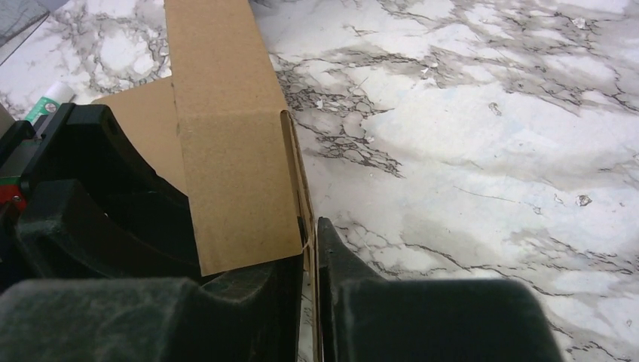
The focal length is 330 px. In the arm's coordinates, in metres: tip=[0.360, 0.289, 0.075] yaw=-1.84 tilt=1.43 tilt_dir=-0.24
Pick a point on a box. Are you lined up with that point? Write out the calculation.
Box: pixel (205, 121)
Spot straight below the gripper: (309, 224)
Error right in the picture: about -0.013 m
Error up in the picture: about 0.003 m
Picture right, in the arm's axes = (cos(yaw), sin(yaw)) = (cos(-1.84), sin(-1.84)) = (-0.266, -0.964)
Picture up, in the arm's axes = (-sin(yaw), cos(yaw)) = (0.964, -0.266)
Move = error right * picture right + error up * picture up = -0.013 * (-0.266, -0.964) + 0.003 * (0.964, -0.266) = (0.006, 0.012) m
Target = tip + move = (0.360, 0.289) + (0.006, 0.012) = (0.366, 0.301) m
Length of the move = sqrt(0.006^2 + 0.012^2) = 0.013 m
Lined up (within 0.02 m)? 0.013 < 0.02, so yes
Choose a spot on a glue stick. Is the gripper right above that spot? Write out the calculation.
Glue stick: pixel (59, 94)
Spot straight below the gripper: (309, 224)
Error right in the picture: about -0.287 m
Error up in the picture: about 0.199 m
Picture right, in the arm's axes = (cos(yaw), sin(yaw)) = (cos(-1.84), sin(-1.84)) = (-0.266, -0.964)
Picture up, in the arm's axes = (-sin(yaw), cos(yaw)) = (0.964, -0.266)
Move = error right * picture right + error up * picture up = -0.287 * (-0.266, -0.964) + 0.199 * (0.964, -0.266) = (0.268, 0.224) m
Target = tip + move = (0.360, 0.289) + (0.268, 0.224) = (0.628, 0.513) m
Length of the move = sqrt(0.268^2 + 0.224^2) = 0.349 m
Lined up (within 0.02 m)? 0.349 >= 0.02, so no
